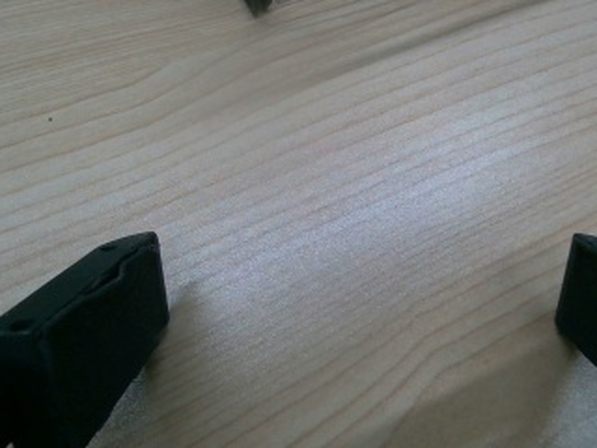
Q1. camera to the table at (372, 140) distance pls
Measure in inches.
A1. ~4.7in

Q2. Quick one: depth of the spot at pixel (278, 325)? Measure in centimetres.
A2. ~9.7cm

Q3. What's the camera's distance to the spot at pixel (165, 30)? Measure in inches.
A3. ~5.7in

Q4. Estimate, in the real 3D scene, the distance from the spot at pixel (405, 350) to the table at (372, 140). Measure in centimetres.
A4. ~6.0cm

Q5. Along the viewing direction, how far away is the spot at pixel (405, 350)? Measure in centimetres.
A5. ~9.3cm

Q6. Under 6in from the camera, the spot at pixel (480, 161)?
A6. yep

